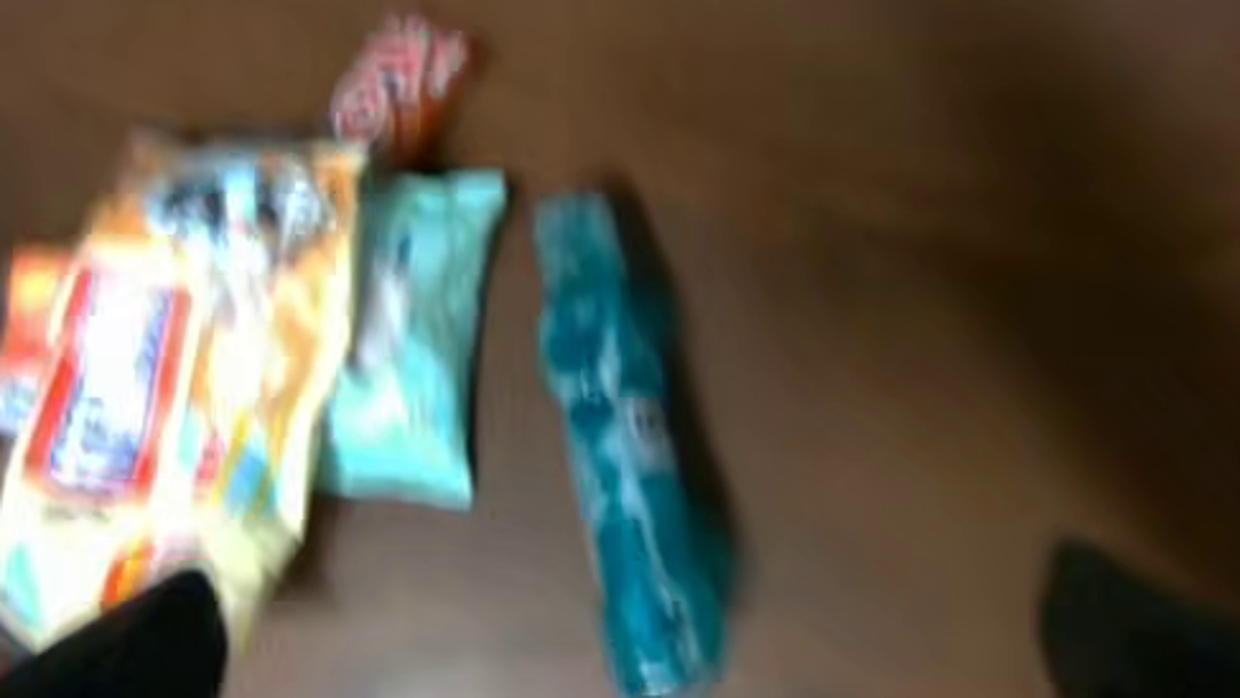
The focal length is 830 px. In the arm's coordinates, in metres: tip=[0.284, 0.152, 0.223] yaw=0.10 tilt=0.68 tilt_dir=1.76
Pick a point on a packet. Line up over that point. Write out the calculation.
Packet: pixel (398, 406)
Going straight down, the gripper lands at: (656, 568)
Error right in the image: about -0.097 m
Error up in the image: about 0.058 m
Image right, in the arm's axes = (cos(yaw), sin(yaw)) = (cos(0.10), sin(0.10)) = (0.995, 0.100)
Image up, in the arm's axes = (-sin(yaw), cos(yaw)) = (-0.100, 0.995)
Move = error right * image right + error up * image up = -0.097 * (0.995, 0.100) + 0.058 * (-0.100, 0.995) = (-0.102, 0.048) m
Target = tip + move = (0.284, 0.152) + (-0.102, 0.048) = (0.182, 0.200) m
Distance to move = sqrt((-0.102)^2 + 0.048^2) = 0.113 m
Lined up before the move (within 0.02 m)? 0.113 >= 0.02, so no
